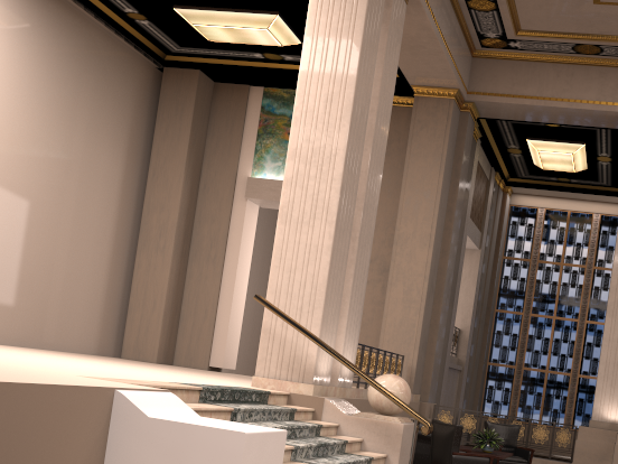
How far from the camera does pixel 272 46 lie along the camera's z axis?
17.2 meters

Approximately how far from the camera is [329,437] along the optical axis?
10181 mm

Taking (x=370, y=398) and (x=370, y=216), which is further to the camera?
(x=370, y=216)

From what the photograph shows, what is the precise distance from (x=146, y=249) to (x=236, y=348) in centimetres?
250

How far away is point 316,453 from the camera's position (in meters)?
9.15

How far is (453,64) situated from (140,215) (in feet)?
21.5

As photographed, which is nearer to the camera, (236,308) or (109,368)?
(109,368)

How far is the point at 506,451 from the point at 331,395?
16.5ft

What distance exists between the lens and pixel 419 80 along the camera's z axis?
55.8ft

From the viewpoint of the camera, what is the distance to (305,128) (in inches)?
458

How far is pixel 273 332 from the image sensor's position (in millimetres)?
11326

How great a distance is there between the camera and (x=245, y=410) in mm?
8960

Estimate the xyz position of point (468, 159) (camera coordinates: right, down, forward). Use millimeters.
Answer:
(2930, -1321, 18235)

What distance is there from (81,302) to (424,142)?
646 cm

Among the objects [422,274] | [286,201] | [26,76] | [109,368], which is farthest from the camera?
[422,274]

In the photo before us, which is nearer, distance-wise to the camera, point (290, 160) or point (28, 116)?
point (290, 160)

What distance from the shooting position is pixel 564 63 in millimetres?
17236

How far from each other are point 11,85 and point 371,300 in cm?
682

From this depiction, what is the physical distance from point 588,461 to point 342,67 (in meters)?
8.19

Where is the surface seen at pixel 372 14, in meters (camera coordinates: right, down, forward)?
(0.75, -2.52, 11.92)

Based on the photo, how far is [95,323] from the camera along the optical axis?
17663mm

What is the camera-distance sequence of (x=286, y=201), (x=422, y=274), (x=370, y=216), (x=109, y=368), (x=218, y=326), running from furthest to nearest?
1. (x=218, y=326)
2. (x=422, y=274)
3. (x=370, y=216)
4. (x=286, y=201)
5. (x=109, y=368)

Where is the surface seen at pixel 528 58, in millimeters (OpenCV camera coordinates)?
(3840, -3000, 17441)
